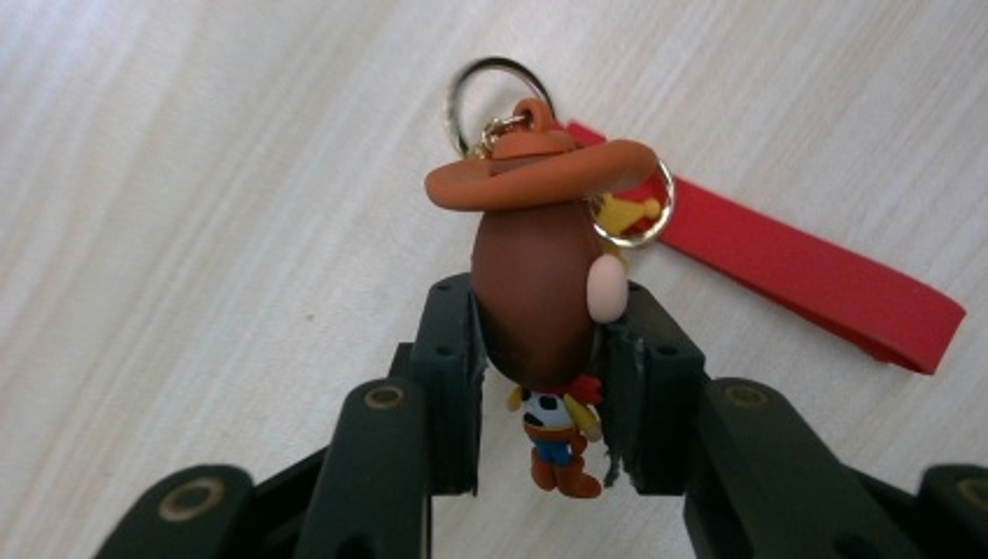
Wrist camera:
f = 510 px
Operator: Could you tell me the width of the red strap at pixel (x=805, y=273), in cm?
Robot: 1.8 centimeters, roughly.
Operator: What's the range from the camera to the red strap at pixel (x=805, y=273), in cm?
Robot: Roughly 12.0 centimeters from the viewpoint.
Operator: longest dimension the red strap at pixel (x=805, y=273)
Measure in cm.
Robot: I'd put the red strap at pixel (x=805, y=273) at 7.1 centimeters.
